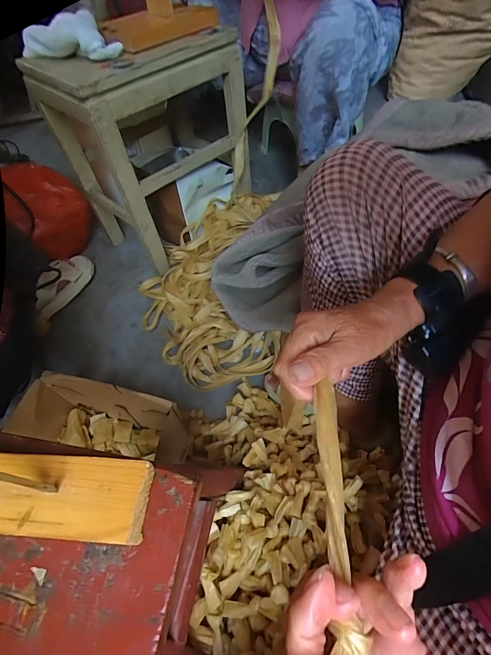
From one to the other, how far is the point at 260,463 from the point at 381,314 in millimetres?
344

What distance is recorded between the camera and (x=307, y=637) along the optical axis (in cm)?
14.8

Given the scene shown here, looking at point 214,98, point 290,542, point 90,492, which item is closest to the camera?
point 90,492

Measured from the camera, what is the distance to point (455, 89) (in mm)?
1290

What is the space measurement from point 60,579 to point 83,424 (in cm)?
35.1

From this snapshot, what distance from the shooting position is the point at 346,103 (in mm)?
685

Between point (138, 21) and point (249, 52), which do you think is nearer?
point (138, 21)

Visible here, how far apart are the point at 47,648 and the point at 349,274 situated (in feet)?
1.223

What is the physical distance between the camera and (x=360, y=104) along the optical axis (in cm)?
71.9

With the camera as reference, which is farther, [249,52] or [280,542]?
[249,52]

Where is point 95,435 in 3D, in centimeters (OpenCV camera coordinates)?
(-22.1, 15.8, 49.8)

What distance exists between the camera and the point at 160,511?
21.2 centimetres

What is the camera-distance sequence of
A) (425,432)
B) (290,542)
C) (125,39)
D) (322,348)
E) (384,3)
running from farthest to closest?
1. (384,3)
2. (125,39)
3. (290,542)
4. (425,432)
5. (322,348)

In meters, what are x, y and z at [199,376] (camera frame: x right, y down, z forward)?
(-0.097, 0.103, 0.714)

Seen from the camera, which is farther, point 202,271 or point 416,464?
point 202,271

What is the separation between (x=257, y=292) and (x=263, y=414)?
0.247 metres

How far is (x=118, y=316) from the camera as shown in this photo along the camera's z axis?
83.9 centimetres

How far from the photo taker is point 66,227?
0.908 meters

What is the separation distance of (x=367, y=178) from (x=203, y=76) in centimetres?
51.0

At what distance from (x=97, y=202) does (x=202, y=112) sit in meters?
0.474

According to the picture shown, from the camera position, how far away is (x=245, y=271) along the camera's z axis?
658mm

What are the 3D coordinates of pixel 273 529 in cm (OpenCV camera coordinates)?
(3.5, 25.3, 42.4)

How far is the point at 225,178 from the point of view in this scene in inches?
35.00
